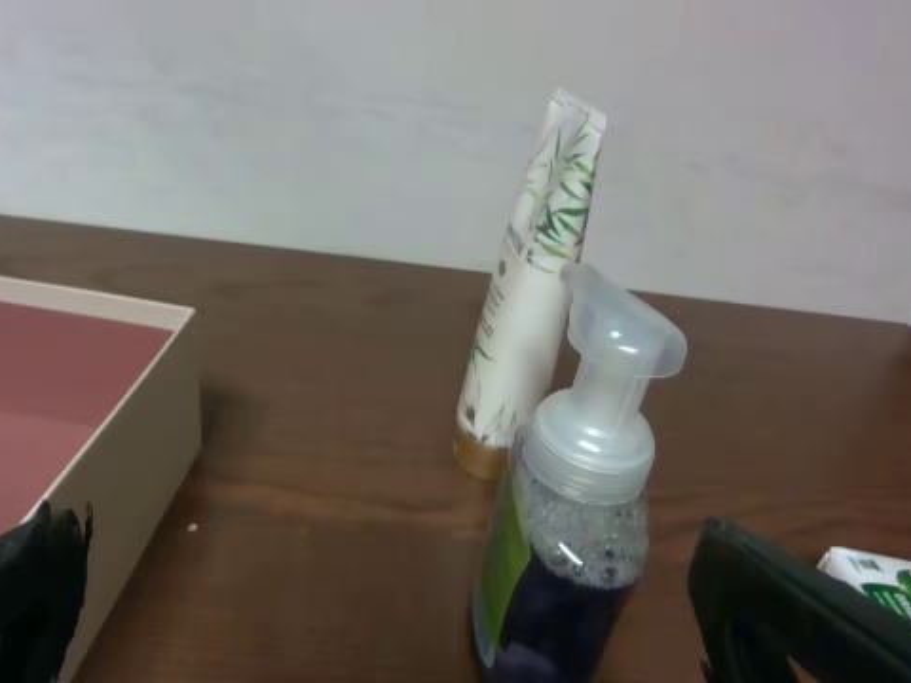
To slide the pump bottle at [579, 513] until it touches the green packet at [904, 589], which way, left or right, must the pump bottle at [579, 513] be pushed as seen in the image?
Answer: Right
Suppose the picture is drawn on a screen starting at its top row. Which shows up first, the pump bottle at [579, 513] or the lotion tube at [534, 285]?
Answer: The lotion tube
A guess about which side of the pump bottle at [579, 513] the green packet at [904, 589] is on turned out incorrect. Which side was guessed, right or left?
Answer: Left
If someone denied that the green packet at [904, 589] is nearer the camera than the pump bottle at [579, 513], would they be wrong or right?
Answer: Right
Suppose a depth sensor's output is colored so far things are bright and near things are dark. Which of the lotion tube at [534, 285] or the pump bottle at [579, 513] shows up brighter?
Answer: The lotion tube
Turn the image a quarter turn counterclockwise. Which of the green packet at [904, 589] or the lotion tube at [534, 285] would then be further right?
Answer: The green packet
